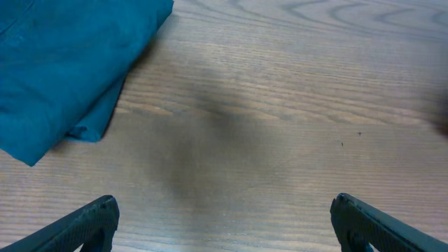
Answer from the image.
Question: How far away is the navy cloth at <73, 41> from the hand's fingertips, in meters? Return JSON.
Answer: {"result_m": 0.284}

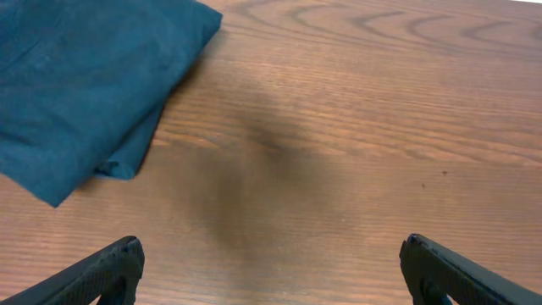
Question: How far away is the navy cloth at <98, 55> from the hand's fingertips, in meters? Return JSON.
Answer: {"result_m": 0.294}

